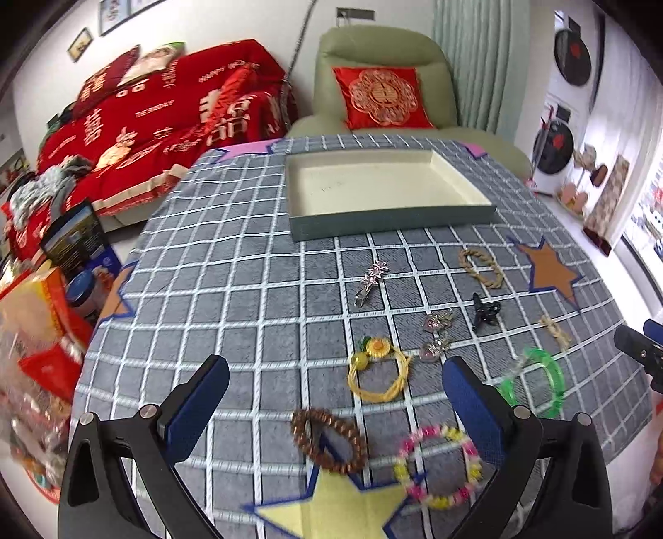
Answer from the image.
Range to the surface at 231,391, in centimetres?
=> About 17.8 centimetres.
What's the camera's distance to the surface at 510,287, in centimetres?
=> About 24.1 centimetres.
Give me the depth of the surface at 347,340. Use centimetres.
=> About 20.8 centimetres.
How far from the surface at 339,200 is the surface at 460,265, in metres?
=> About 0.181 metres.
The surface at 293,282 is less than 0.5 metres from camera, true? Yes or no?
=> Yes.
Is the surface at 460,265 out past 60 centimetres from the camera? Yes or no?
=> No.
